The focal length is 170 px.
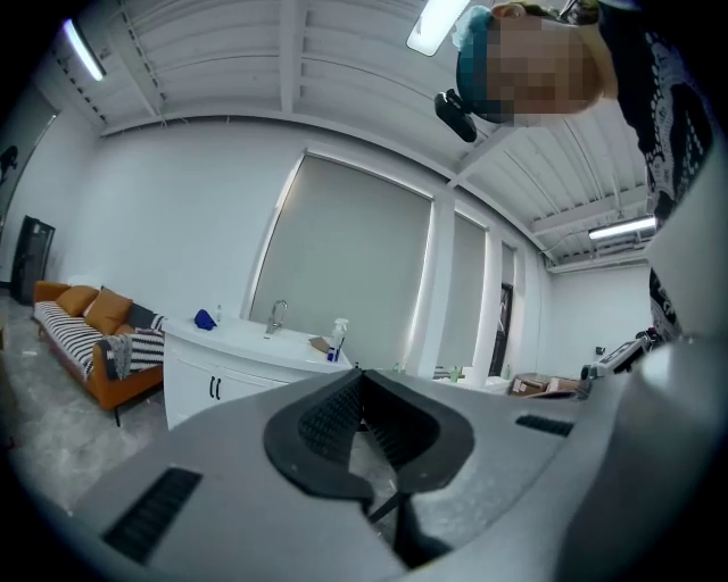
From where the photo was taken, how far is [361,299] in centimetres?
161.1

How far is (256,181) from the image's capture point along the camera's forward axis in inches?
48.44

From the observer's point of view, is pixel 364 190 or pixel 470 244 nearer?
pixel 364 190

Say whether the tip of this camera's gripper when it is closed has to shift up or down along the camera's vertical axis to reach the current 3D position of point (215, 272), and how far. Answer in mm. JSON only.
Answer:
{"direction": "up", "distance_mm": 177}

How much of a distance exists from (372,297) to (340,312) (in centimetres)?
33.9

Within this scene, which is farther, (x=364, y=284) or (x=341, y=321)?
(x=364, y=284)

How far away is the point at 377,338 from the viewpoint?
64.31 inches

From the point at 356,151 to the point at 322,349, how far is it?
75.65 inches

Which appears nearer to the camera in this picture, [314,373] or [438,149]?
[314,373]

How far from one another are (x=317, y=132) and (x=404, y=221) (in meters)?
1.38

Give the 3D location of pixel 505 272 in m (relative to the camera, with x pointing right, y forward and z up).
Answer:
(2.418, 2.399, 0.270)

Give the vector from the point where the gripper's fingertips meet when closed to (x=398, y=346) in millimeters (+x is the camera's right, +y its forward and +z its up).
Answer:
(367, 1592, -547)

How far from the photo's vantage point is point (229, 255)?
113.2 centimetres

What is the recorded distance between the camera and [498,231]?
211.3cm

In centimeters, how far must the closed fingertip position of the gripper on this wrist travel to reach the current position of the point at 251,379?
92.4

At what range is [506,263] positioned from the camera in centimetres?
243.3

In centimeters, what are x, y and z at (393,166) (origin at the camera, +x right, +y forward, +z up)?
(33.7, 164.3, 134.3)

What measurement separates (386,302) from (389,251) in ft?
1.74

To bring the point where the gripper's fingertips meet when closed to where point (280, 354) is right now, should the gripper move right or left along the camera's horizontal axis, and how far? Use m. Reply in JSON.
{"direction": "left", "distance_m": 0.419}

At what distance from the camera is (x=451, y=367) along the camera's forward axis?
1832mm

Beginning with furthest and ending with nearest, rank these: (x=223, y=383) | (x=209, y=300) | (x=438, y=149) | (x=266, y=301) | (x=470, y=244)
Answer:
(x=470, y=244) → (x=438, y=149) → (x=266, y=301) → (x=209, y=300) → (x=223, y=383)

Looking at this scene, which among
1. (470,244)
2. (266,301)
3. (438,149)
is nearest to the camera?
(266,301)

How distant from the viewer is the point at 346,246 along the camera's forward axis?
5.250ft

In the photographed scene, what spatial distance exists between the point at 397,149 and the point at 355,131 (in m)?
0.48

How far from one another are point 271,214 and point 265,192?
21.5 centimetres

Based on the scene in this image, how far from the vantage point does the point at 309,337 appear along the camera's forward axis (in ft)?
4.04

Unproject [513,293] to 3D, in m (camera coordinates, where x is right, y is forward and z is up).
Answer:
(2.631, 2.419, -0.098)
